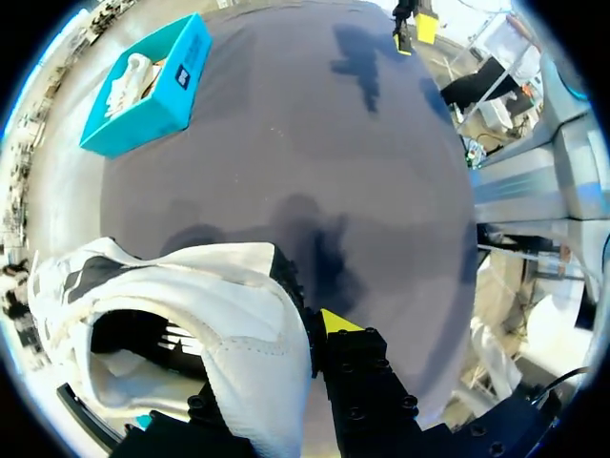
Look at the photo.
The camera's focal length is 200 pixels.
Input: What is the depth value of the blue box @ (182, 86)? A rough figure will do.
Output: About 29 centimetres.
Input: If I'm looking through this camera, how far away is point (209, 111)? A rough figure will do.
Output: About 35 centimetres.
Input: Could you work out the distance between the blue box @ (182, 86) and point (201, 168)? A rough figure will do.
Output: About 21 centimetres.
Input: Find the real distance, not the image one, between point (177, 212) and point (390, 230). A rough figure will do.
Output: About 42 centimetres.
